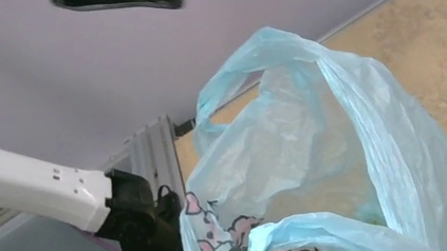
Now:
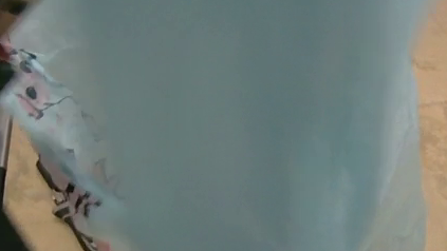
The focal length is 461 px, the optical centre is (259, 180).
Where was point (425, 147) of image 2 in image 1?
out of view
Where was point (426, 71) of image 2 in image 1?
out of view
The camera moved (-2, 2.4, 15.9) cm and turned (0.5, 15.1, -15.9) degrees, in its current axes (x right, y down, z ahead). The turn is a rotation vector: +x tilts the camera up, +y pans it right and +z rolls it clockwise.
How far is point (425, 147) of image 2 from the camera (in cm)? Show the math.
In image 1: out of view, so can't triangulate
Depth: about 44.3 cm
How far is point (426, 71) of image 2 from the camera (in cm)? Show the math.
In image 1: out of view, so can't triangulate
Depth: about 50.7 cm
